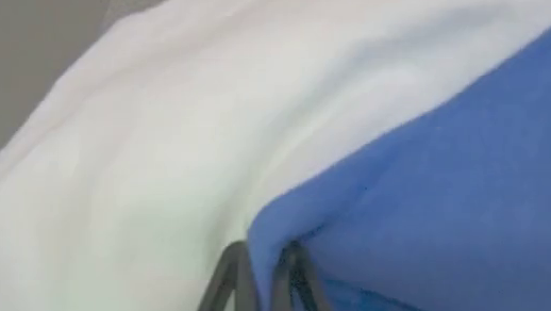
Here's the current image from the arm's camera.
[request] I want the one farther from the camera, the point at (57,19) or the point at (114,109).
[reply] The point at (57,19).
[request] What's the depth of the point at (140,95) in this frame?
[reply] 0.124 metres.
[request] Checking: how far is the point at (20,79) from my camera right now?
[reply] 0.777 metres.
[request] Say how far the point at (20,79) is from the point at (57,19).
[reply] 0.110 metres.
